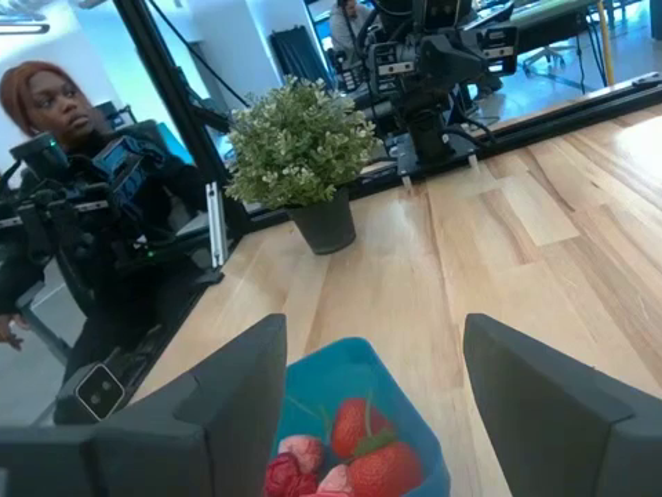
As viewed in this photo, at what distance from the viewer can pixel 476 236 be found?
0.49 meters

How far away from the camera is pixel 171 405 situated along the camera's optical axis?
62 mm

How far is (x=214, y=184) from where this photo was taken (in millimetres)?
774

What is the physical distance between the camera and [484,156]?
2.322 feet

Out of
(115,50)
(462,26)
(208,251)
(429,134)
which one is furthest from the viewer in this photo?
(115,50)

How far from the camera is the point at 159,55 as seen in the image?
69.9 centimetres

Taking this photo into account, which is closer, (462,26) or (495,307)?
(495,307)

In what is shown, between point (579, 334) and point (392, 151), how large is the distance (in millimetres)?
549

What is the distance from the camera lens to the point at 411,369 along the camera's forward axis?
0.35m

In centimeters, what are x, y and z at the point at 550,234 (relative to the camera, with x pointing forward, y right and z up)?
(44.3, 22.1, 1.4)

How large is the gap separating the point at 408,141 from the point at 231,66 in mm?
4571

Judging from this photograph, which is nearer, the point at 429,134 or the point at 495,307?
the point at 495,307

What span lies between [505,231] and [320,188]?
212mm

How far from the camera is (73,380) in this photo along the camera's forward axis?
42.3 centimetres

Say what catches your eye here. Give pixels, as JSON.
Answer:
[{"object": "person", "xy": [65, 111]}]

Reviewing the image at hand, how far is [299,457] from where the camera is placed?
0.28 meters

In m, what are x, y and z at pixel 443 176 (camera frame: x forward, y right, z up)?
(0.704, 0.178, 0.114)

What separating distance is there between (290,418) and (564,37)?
38.75 inches
